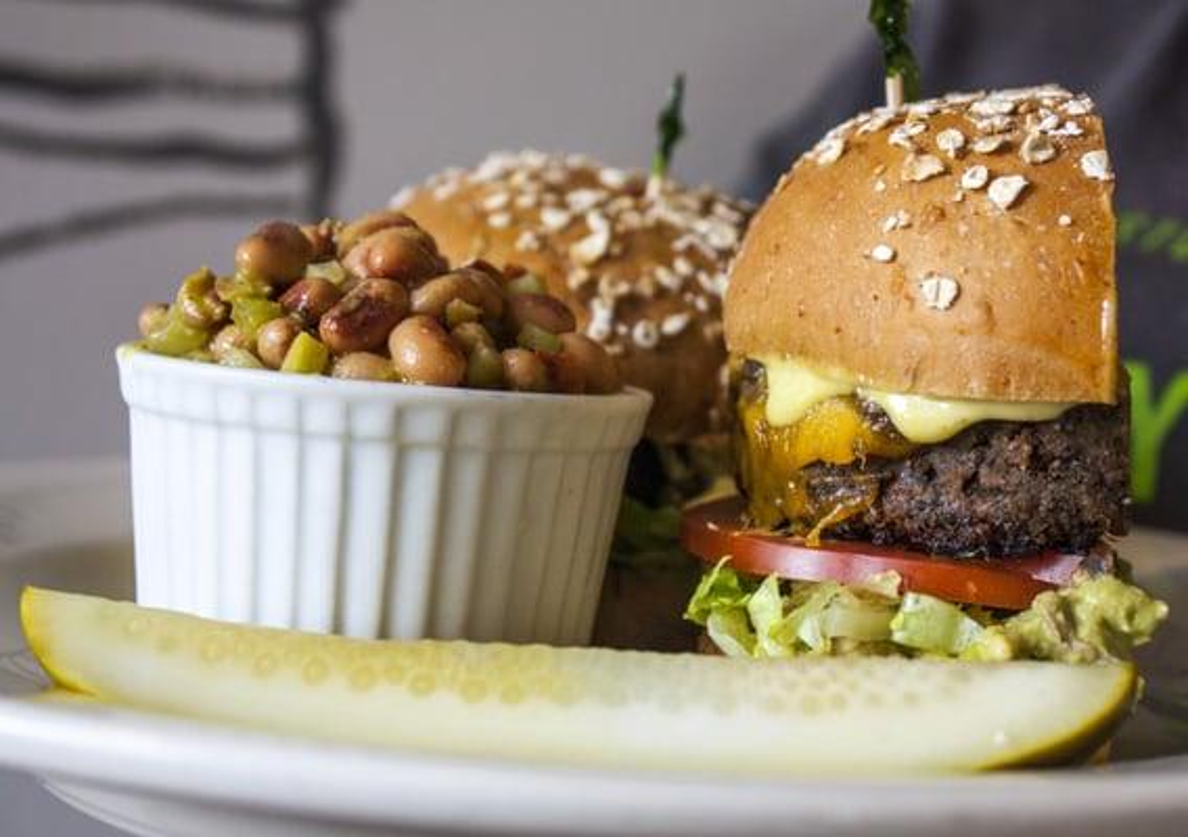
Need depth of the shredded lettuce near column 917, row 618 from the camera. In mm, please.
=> 346 mm
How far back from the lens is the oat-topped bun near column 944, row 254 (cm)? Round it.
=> 35 cm
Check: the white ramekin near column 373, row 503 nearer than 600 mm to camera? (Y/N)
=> Y
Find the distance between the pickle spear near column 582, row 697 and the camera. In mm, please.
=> 316 mm
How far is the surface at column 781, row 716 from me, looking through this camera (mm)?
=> 309 mm
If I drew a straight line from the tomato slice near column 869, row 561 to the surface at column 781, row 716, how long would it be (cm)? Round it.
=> 5 cm
